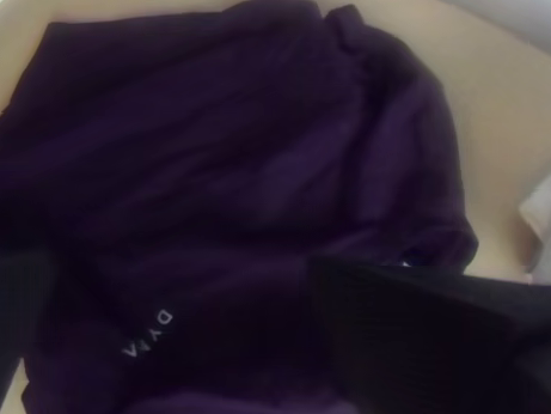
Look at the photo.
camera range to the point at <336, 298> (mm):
96
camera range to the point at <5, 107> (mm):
444
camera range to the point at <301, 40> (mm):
358
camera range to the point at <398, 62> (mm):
322
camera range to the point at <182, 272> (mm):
316
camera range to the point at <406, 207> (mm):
299
